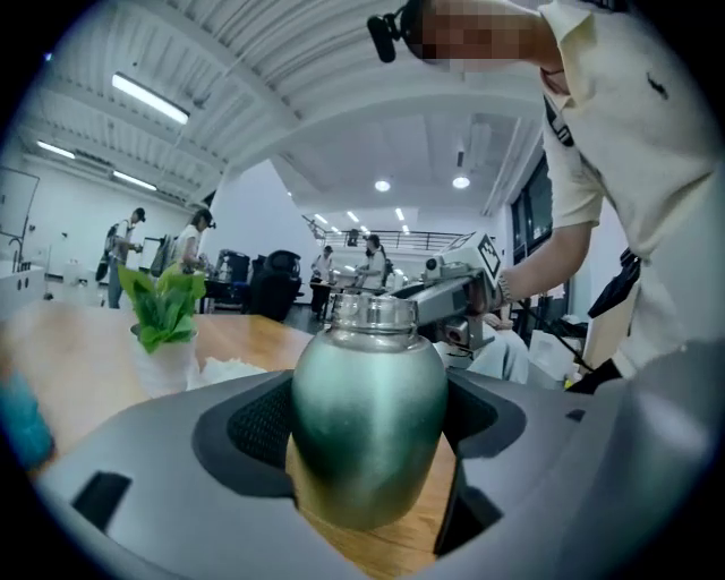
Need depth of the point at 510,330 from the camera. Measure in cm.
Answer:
93.3 cm
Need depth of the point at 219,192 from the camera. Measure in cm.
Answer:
204.1 cm
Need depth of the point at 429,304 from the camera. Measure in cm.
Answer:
15.4 cm
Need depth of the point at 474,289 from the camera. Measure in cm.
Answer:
19.1 cm
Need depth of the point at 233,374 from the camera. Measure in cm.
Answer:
24.0 cm
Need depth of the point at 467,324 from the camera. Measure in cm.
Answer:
19.3 cm
